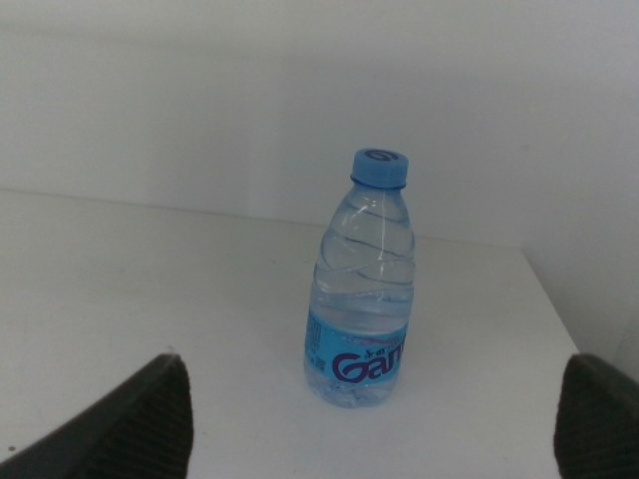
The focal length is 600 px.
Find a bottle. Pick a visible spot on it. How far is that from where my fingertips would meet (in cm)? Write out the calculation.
Where the fingertips would meet: pixel (371, 405), depth ≈ 11.9 cm
Bottle: pixel (362, 288), depth ≈ 35.3 cm
Forward = object depth - fingertip depth = 35.3 - 11.9 = 23.4 cm
Right of the fingertips ≈ 0.9 cm
Down from the fingertips ≈ -0.5 cm
Straight-line distance = √(forward² + right² + down²) = √(23.4² + 0.9² + (-0.5)²) = 23.4 cm
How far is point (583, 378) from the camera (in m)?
0.11
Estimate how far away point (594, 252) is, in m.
0.66
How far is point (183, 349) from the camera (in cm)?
42.9
